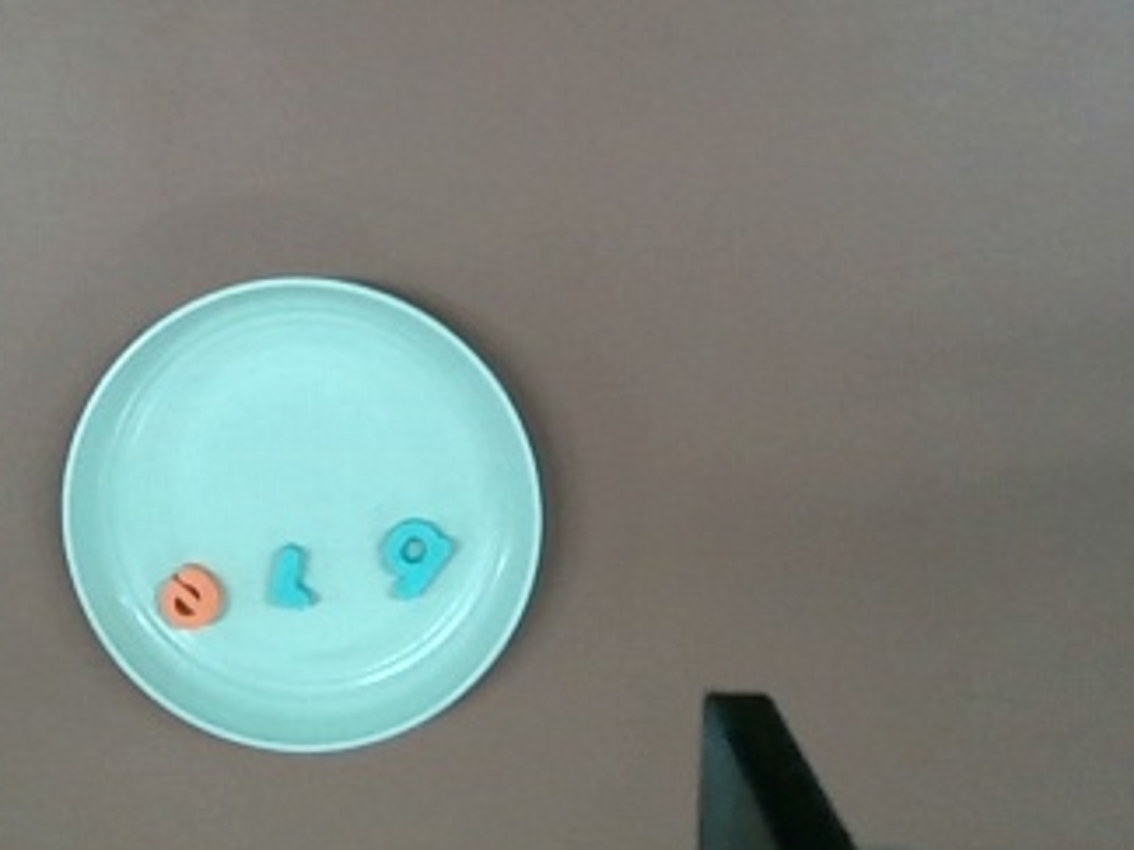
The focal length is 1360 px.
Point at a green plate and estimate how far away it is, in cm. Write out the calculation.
Pixel: (306, 404)
Edges: (195, 301), (410, 730)
Span in pixels = sqrt((410 - 195)^2 + (730 - 301)^2) = 480 px
Real span ≈ 20.0 cm
Distance = focal length * real span / span in pixels = 1360 * 20.0 / 480 = 56.7 cm
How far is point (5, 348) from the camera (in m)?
0.588
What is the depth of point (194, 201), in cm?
58.0
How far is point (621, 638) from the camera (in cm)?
57.8
